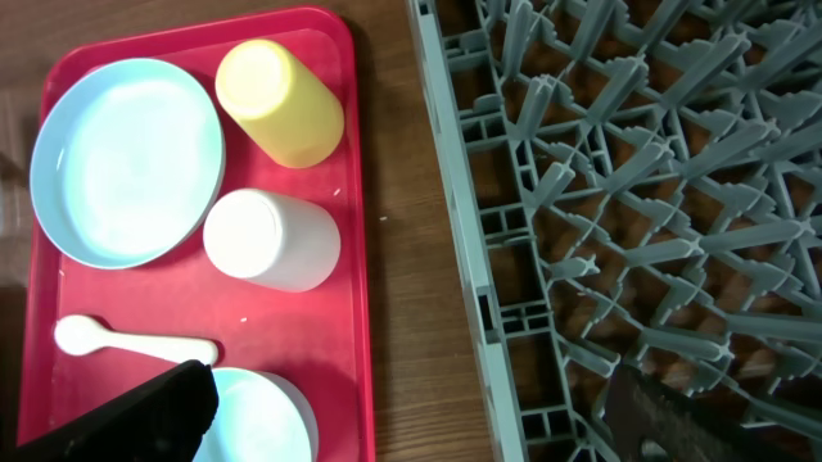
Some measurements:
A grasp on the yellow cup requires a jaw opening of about 2.4 inches.
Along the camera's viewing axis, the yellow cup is 10.4 inches out.
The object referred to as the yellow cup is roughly 3.9 inches long.
